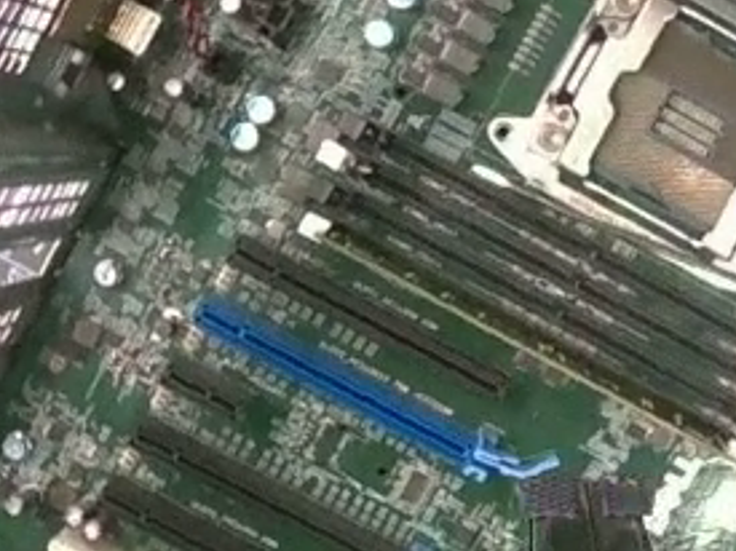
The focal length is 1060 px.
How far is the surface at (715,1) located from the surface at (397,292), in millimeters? about 128 millimeters
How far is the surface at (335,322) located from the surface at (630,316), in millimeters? about 87 millimeters
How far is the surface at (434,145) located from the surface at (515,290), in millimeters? about 49 millimeters
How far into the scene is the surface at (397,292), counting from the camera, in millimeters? about 317 millimeters
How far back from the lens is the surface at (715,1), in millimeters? about 295 millimeters
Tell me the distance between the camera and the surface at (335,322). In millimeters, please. about 320 millimeters
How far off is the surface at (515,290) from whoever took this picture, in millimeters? about 308 millimeters
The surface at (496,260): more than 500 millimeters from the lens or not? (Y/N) N
